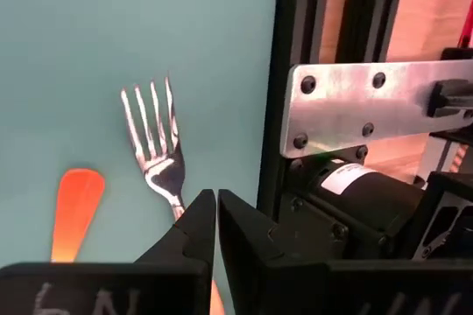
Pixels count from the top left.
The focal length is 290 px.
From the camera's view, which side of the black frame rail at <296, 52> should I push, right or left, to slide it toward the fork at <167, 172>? right
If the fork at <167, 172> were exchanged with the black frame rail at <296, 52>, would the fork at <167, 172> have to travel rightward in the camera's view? yes
